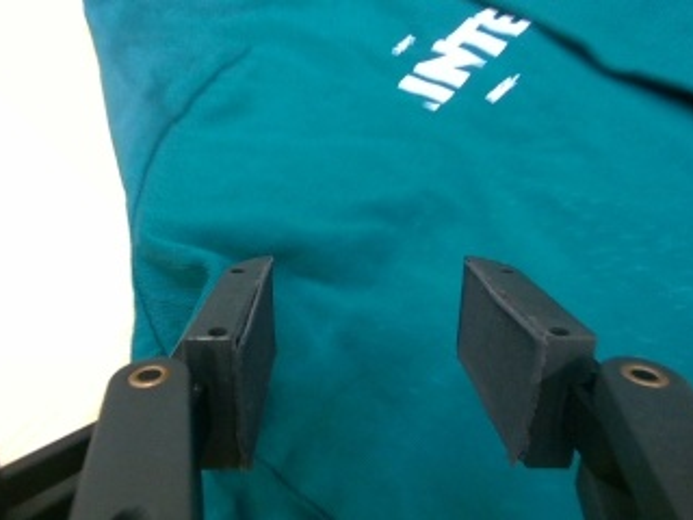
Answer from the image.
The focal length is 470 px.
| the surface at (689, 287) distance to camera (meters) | 0.145 |
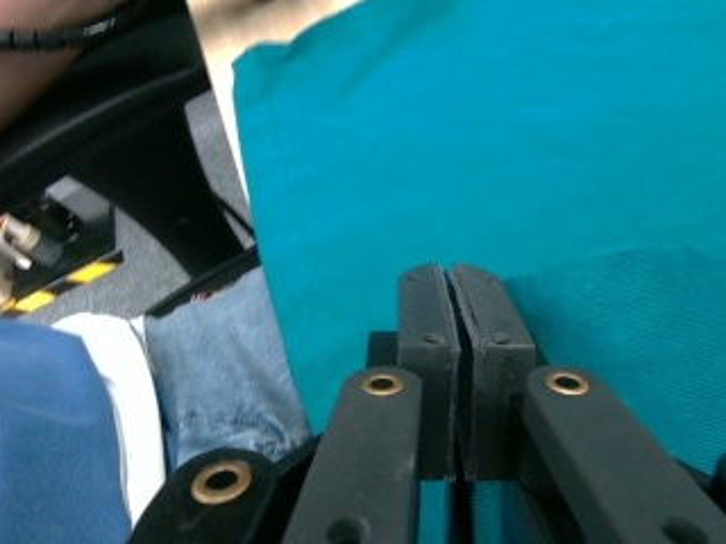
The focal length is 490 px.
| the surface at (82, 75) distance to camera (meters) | 0.361 |
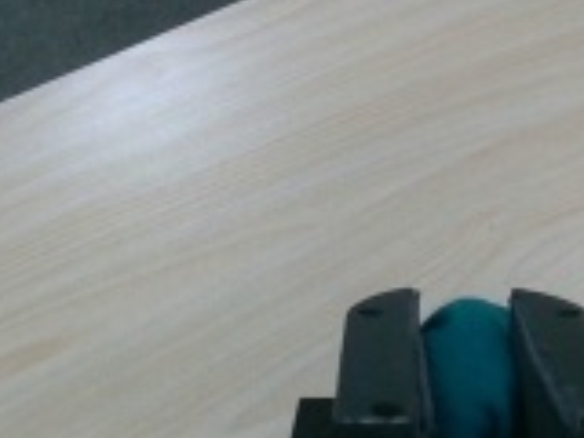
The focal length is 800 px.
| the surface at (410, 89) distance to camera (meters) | 0.306 |
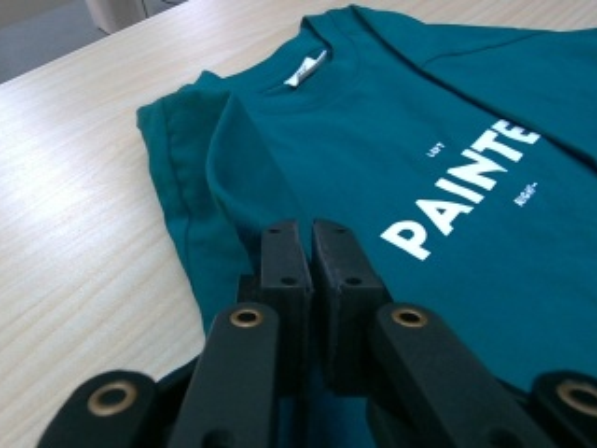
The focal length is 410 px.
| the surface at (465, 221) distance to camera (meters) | 0.200 |
